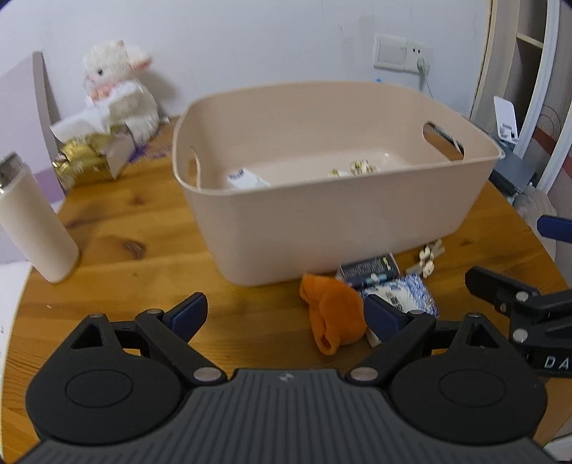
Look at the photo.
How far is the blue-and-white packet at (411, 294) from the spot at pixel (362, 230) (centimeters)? 7.4 cm
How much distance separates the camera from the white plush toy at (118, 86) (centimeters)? 36.4 cm
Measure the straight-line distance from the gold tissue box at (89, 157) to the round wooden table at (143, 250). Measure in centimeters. 23.4 cm
